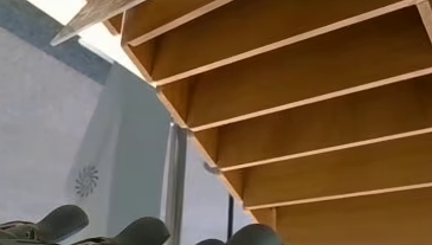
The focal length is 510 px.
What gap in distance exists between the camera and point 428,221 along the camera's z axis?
0.753 feet

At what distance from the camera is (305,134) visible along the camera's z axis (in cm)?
21.6

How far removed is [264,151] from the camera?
0.223 metres

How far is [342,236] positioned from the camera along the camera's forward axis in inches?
9.66

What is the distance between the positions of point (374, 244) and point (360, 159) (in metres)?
0.040

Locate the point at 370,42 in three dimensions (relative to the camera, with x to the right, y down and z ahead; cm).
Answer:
(5.3, -2.8, 19.0)

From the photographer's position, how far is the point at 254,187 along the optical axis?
0.247 metres

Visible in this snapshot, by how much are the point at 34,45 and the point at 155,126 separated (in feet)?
1.935

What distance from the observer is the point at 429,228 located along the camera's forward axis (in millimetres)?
228

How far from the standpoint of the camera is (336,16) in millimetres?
172

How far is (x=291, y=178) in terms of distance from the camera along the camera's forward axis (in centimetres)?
23.8

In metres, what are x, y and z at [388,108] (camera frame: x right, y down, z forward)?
(0.063, -0.005, 0.203)
